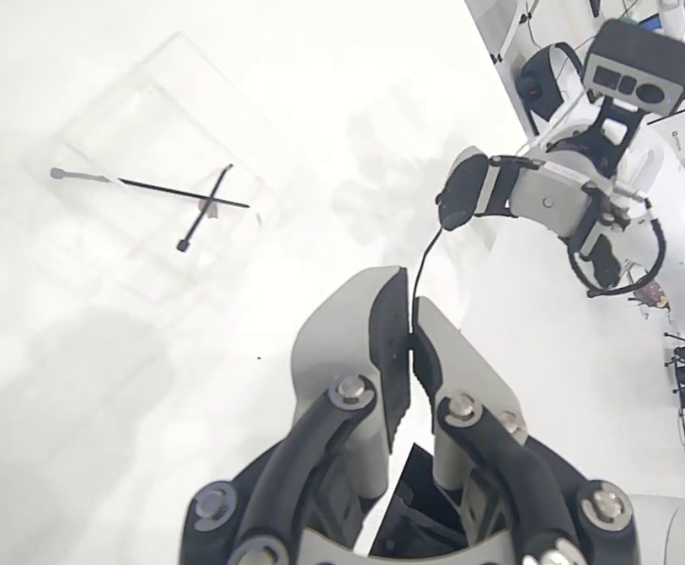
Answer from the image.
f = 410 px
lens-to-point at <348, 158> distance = 357 mm
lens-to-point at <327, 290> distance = 312 mm
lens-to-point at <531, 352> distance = 2017 mm
